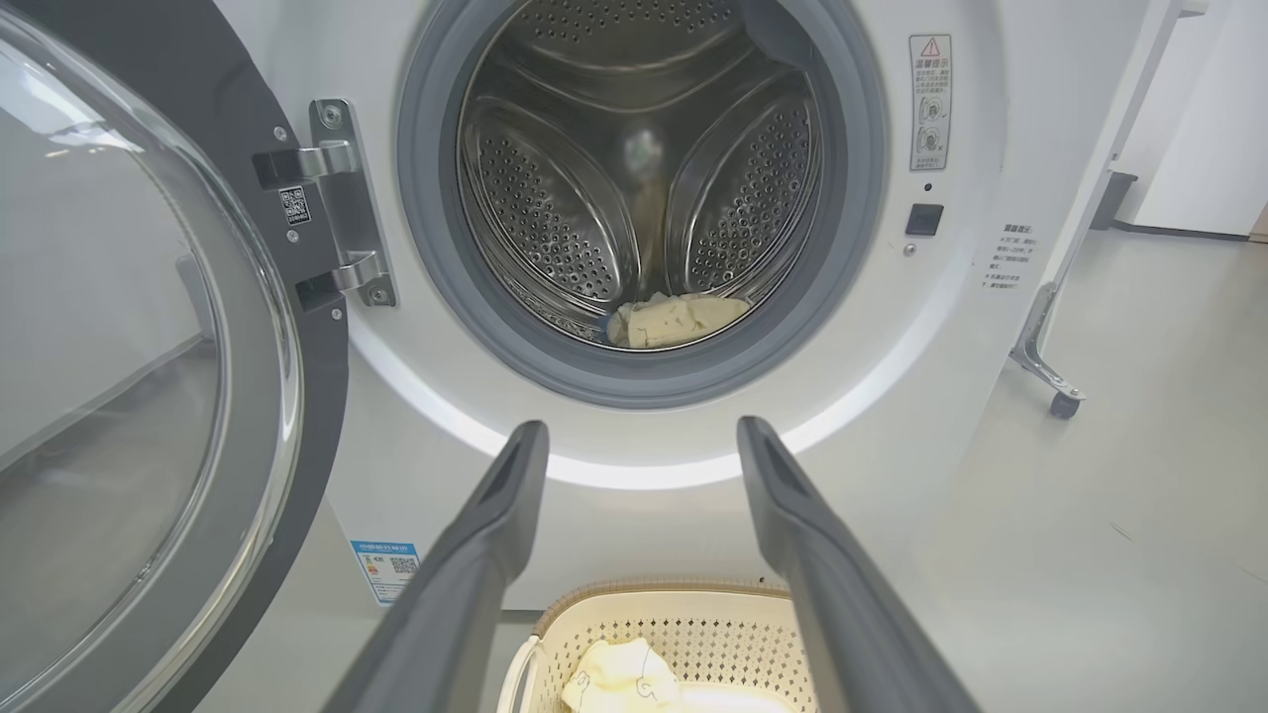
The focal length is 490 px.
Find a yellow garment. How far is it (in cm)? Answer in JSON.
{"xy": [622, 681], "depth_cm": 48.4}
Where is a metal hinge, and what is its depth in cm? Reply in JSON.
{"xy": [328, 164], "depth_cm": 32.3}
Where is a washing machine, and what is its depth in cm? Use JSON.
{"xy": [350, 199], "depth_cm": 35.1}
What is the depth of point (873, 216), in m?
0.359
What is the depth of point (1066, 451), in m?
1.002
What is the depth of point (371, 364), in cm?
40.4
